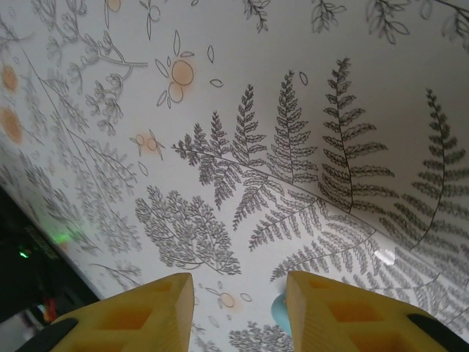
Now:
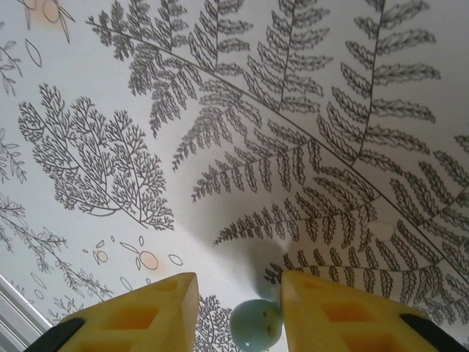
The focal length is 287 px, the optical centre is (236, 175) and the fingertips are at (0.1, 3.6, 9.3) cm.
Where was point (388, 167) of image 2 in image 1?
[374, 210]
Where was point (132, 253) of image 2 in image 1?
[214, 295]
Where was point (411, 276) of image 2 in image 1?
[421, 292]
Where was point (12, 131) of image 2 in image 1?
[131, 217]
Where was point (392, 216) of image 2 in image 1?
[390, 245]
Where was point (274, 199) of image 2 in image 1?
[304, 242]
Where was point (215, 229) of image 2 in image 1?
[269, 270]
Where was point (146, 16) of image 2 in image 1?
[204, 139]
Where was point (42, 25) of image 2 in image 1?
[147, 152]
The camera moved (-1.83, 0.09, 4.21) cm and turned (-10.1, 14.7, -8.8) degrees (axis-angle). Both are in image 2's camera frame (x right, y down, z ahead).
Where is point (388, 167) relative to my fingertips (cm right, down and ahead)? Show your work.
Match in image 1: (374, 210)
Lens distortion: small
Without the rotation = (374, 210) rotated by (10.1, -14.7, 8.8) degrees = (288, 172)
Shift in x = 288 - 388 = -100 px
Pixels from centre = 288 - 236 = 52 px
Depth = (focal length * move right - pixels from centre * move ahead) / shift = (287 * (-1.83) - 52 * 4.21) / (-100) = (-525.21 - 218.92) / (-100) = -744.13 / (-100) = 7.4 cm
Right of the camera = (x - centre x) * depth / focal length = (388 - 236) * 7.4 / 287 = 3.9 cm
Down from the camera = (y - centre y) * depth / focal length = (167 - 175) * 7.4 / 287 = -0.2 cm
Offset = (right, down, depth) - fingertips = (3.9, -0.2, 7.4) - (0.1, 3.6, 9.3) = (3.8, -3.8, -1.9) cm
Between the fingers? no
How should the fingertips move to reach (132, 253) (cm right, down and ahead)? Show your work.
Match in image 1: (214, 295)
Lens distortion: small
Without the rotation = (214, 295) rotated by (10.1, -14.7, 8.8) degrees = (125, 234)
Shift in y = 234 - 253 = -19 px
Pixels from centre = 234 - 175 = 59 px
Depth = (focal length * move down - pixels from centre * move ahead) / shift = (287 * 0.09 - 59 * 4.21) / (-19) = (25.83 - 248.39) / (-19) = -222.56 / (-19) = 11.7 cm
Right of the camera = (x - centre x) * depth / focal length = (132 - 236) * 11.7 / 287 = -4.2 cm
Down from the camera = (y - centre y) * depth / focal length = (253 - 175) * 11.7 / 287 = 3.2 cm
Offset = (right, down, depth) - fingertips = (-4.2, 3.2, 11.7) - (0.1, 3.6, 9.3) = (-4.3, -0.4, 2.4) cm
Between the fingers? no
